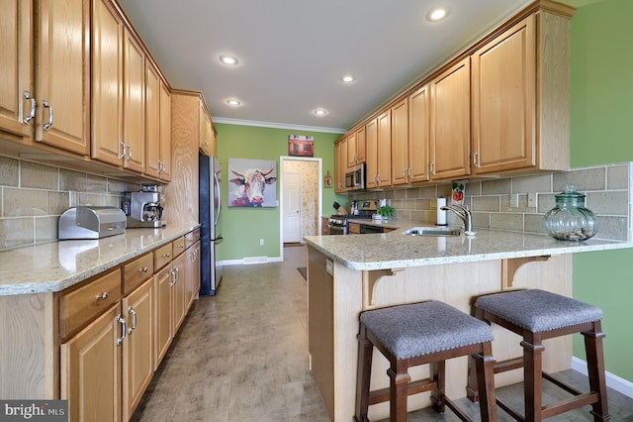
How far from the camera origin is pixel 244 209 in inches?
184

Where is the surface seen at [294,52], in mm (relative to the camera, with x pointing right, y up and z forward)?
(-220, 1557, 2496)

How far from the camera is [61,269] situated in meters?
0.87

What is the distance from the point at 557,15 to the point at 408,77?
4.95 feet

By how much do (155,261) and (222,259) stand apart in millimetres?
3078

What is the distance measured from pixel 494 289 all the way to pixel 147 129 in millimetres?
2801

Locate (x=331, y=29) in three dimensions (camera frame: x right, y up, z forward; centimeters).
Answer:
(13, 155, 216)

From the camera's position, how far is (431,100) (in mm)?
2492

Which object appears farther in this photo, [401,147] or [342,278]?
[401,147]

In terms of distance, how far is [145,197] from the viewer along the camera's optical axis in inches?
91.3

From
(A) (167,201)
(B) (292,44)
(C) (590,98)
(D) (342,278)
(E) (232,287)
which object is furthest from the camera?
(E) (232,287)

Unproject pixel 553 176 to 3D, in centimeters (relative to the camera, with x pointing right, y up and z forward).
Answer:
(166, 24, 178)

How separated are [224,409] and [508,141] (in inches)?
97.2

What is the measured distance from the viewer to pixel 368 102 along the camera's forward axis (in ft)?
12.3

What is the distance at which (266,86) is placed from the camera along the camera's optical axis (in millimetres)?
3217

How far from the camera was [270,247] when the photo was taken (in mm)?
4832

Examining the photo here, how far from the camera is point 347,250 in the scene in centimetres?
118

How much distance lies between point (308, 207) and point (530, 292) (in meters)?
6.37

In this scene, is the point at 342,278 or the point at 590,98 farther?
the point at 590,98

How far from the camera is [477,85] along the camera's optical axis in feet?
6.56

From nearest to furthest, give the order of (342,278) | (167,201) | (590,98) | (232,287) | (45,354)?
(45,354) < (342,278) < (590,98) < (167,201) < (232,287)

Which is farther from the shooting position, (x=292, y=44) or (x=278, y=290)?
(x=278, y=290)

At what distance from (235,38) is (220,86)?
1063mm
